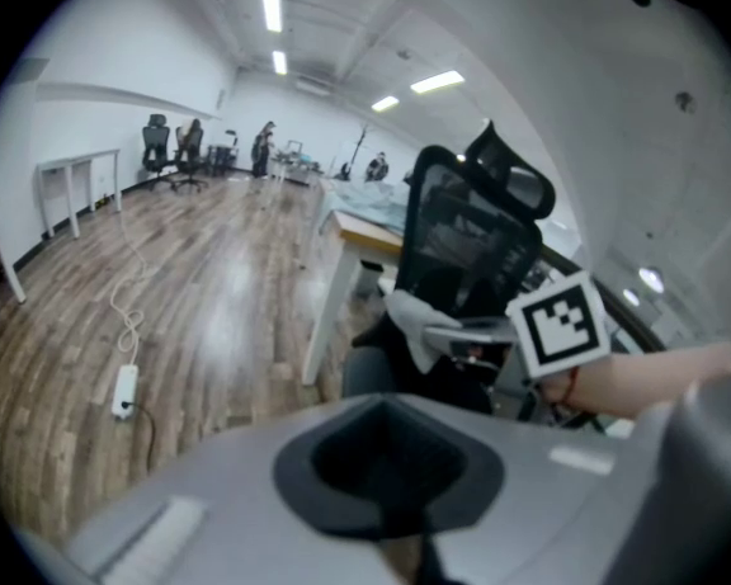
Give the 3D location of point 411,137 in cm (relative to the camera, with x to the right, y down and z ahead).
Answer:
(114.0, -409.6, 415.4)

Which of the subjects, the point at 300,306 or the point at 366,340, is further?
the point at 300,306

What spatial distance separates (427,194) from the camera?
380mm

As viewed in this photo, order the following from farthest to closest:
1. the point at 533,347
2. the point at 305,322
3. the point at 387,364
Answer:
the point at 305,322 → the point at 387,364 → the point at 533,347

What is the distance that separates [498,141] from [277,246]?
189.1cm

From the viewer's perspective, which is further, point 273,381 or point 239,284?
point 239,284

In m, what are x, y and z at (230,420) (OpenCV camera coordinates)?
(-0.540, 0.492, 0.576)

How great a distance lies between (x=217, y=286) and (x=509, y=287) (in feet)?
5.137

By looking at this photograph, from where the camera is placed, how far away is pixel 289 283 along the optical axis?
4.627 ft

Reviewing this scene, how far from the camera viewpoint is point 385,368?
29.2cm

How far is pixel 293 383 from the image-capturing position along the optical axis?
0.810 meters

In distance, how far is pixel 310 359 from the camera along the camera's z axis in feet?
2.285

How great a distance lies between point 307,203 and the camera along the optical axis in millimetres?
3621

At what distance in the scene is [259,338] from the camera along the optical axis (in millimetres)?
940

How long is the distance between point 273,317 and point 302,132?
5.462 m

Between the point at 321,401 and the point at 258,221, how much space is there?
2238mm

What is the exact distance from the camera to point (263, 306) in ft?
3.697

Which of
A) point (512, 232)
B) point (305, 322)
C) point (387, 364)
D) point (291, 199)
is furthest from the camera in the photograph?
point (291, 199)

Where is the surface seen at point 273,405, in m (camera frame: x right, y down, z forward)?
(-0.398, 0.473, 0.697)

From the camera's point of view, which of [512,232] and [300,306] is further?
[300,306]

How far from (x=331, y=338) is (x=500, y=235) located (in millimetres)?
992

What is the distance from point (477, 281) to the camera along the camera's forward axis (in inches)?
19.14

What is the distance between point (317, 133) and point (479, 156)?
18.731 feet
